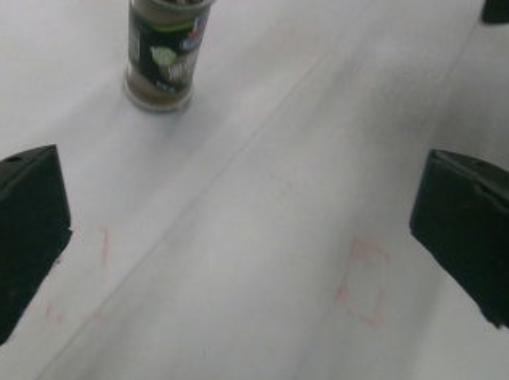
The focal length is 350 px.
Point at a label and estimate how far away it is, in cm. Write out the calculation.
Location: (162, 44)
Edge pixels: (128, 50), (197, 52)
Size in pixels = √((197 − 128)² + (52 − 50)²) = 69 px
True size ≈ 3.4 cm
Distance from the camera = focal length × true size / size in pixels = 350 × 3.4 / 69 = 17.2 cm
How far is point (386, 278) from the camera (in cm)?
20.0
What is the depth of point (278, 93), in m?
0.24
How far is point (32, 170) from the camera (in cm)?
7.0
